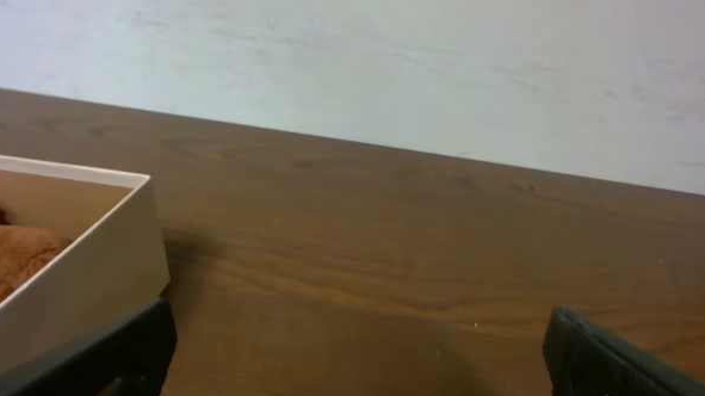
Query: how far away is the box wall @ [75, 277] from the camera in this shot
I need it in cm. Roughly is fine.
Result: Its depth is about 21 cm.
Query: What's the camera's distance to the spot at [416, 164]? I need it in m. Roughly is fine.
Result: I'd estimate 0.57 m.
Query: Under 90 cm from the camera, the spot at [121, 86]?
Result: yes
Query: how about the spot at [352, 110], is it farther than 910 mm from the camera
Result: no
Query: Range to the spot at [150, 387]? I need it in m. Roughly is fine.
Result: The camera is 0.09 m from the spot at [150, 387].
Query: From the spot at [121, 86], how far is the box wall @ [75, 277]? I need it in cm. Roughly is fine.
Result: Just about 53 cm.
